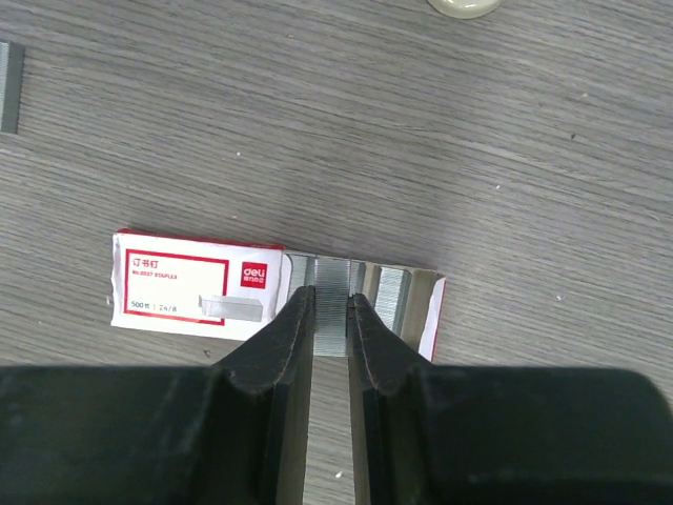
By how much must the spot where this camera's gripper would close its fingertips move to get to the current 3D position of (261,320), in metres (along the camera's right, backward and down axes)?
(-0.028, -0.013, 0.009)

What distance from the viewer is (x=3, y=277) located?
0.581 ft

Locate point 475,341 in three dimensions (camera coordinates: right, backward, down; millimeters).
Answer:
(58, -174, 38)

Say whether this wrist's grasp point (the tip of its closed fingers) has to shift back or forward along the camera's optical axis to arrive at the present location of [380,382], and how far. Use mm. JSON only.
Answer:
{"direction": "back", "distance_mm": 80}

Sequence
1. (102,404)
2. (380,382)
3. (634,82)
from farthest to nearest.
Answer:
(634,82) > (380,382) > (102,404)

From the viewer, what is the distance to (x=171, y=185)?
0.171 meters

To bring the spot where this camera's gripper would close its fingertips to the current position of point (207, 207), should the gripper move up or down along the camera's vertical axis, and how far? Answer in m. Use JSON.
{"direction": "up", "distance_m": 0.036}

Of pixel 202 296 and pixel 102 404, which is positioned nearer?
pixel 102 404

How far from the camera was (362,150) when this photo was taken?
0.548 ft

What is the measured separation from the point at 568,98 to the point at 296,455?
16.3 cm

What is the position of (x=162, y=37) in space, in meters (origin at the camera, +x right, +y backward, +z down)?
(-0.071, -0.164, -0.086)

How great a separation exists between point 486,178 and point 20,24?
0.652 feet

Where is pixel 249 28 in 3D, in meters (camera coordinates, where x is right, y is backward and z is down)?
(-0.035, -0.163, -0.089)

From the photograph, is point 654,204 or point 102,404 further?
point 654,204

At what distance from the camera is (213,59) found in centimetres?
16.5

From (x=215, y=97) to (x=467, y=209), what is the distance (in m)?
0.112

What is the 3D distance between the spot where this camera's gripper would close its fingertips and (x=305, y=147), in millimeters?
64

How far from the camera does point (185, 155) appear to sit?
0.169 metres

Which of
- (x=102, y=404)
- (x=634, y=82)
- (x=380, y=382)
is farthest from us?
(x=634, y=82)

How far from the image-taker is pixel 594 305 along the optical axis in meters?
0.171

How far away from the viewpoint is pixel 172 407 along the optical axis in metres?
0.032

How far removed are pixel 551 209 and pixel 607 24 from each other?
2.91 inches

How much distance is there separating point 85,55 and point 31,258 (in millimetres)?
89

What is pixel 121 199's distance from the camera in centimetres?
17.2

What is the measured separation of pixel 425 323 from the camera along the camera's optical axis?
164 mm

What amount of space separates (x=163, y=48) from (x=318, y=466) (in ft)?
0.618

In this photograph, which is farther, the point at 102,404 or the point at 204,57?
the point at 204,57
